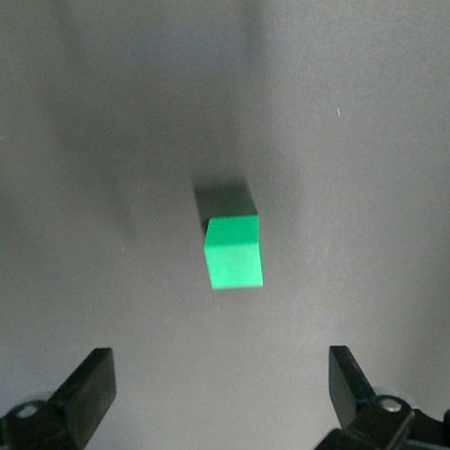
Q1. How much more must the gripper move forward for its fingers to be level with the green cube?
A: 0.140 m
B: 0.075 m
A1. B

Q2. From the gripper's perspective, how far above or below its aim is the green cube?
A: 0.040 m down
B: 0.040 m up
A2. B

